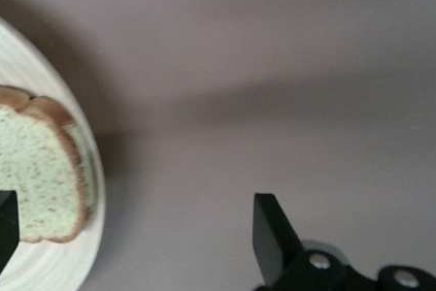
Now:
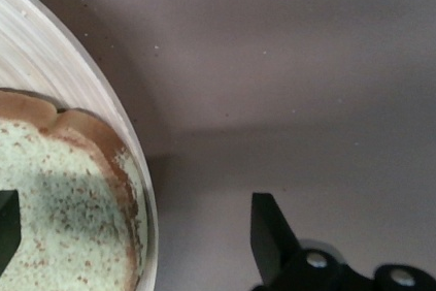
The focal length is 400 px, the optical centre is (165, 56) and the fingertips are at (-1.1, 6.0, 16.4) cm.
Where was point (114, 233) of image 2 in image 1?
[67, 175]
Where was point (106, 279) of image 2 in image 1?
[66, 208]
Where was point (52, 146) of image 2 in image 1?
[23, 120]
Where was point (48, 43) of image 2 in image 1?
[20, 53]
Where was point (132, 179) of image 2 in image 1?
[77, 139]
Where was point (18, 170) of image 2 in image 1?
[4, 138]
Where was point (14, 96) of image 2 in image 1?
[1, 89]
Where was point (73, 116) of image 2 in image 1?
[38, 100]
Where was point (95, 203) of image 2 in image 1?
[53, 156]
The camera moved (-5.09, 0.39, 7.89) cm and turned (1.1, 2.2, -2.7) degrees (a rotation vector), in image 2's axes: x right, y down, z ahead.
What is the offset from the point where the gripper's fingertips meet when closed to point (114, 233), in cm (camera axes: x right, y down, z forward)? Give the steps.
Match in image 1: (67, 175)
Lens distortion: small
Corrected for the turn = (67, 175) rotated by (-1.1, -2.2, 2.7) degrees = (44, 180)
Shift in x = 44 - 114 = -70 px
Pixels from centre = 44 - 165 = -121 px
Depth = (focal length * move right - pixels from centre * move ahead) / shift = (400 * (-5.09) - (-121) * 7.89) / (-70) = (-2036 - (-954.69)) / (-70) = -1081.31 / (-70) = 15.4 cm
Right of the camera = (x - centre x) * depth / focal length = (114 - 165) * 15.4 / 400 = -2.0 cm
Down from the camera = (y - centre y) * depth / focal length = (233 - 56) * 15.4 / 400 = 6.8 cm
Offset = (right, down, depth) - fingertips = (-2.0, 6.8, 15.4) - (-1.1, 6.0, 16.4) = (-0.9, 0.8, -1.0) cm
If I closed now, would that point be between the fingertips? yes
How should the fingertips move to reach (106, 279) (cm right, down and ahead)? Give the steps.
Match in image 1: (66, 208)
Lens distortion: small
Corrected for the turn = (66, 208) rotated by (-1.1, -2.2, 2.7) degrees = (41, 213)
Shift in y = 213 - 279 = -66 px
Pixels from centre = 213 - 56 = 157 px
Depth = (focal length * move down - pixels from centre * move ahead) / shift = (400 * 0.39 - 157 * 7.89) / (-66) = (156 - 1238.73) / (-66) = -1082.73 / (-66) = 16.4 cm
Right of the camera = (x - centre x) * depth / focal length = (106 - 165) * 16.4 / 400 = -2.4 cm
Down from the camera = (y - centre y) * depth / focal length = (279 - 56) * 16.4 / 400 = 9.1 cm
Offset = (right, down, depth) - fingertips = (-2.4, 9.1, 16.4) - (-1.1, 6.0, 16.4) = (-1.3, 3.1, 0.0) cm
If I closed now, would that point be between the fingertips? no
